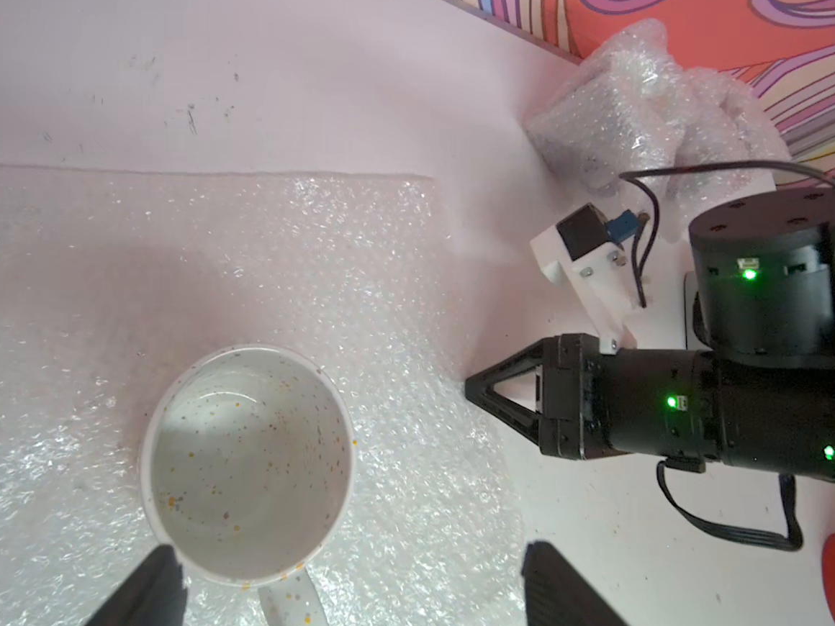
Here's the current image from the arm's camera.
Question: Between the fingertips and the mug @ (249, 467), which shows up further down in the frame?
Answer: In the frame, the fingertips appear further down.

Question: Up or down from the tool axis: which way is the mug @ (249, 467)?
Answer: Shift down.

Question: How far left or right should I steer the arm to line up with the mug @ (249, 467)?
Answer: I'd say 5.8 cm left.

